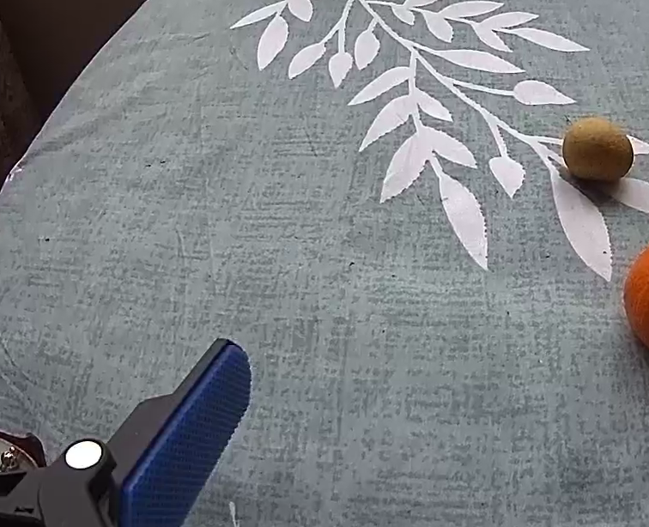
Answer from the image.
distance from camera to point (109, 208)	22.7 centimeters.
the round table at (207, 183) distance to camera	22.7 centimeters.
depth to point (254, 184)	22.3 centimeters.
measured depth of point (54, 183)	24.9 centimeters.
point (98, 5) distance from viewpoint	72.8 centimeters.
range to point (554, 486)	12.6 centimeters.
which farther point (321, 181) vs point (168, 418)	Point (321, 181).
